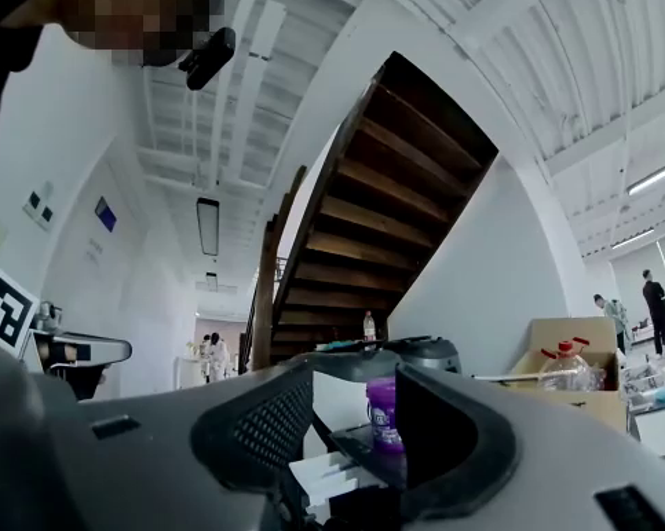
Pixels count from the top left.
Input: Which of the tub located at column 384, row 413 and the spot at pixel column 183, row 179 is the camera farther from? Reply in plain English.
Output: The farther one is the spot at pixel column 183, row 179.
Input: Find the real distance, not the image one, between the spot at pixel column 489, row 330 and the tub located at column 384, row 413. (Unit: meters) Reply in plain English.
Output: Looks like 1.41 metres.
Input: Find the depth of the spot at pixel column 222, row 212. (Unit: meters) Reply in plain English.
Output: 2.33 metres, roughly.
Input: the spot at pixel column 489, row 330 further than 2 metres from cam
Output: No
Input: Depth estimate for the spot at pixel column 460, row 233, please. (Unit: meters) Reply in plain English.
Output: The depth is 1.62 metres.
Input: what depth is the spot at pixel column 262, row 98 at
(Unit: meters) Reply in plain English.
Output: Around 1.16 metres.
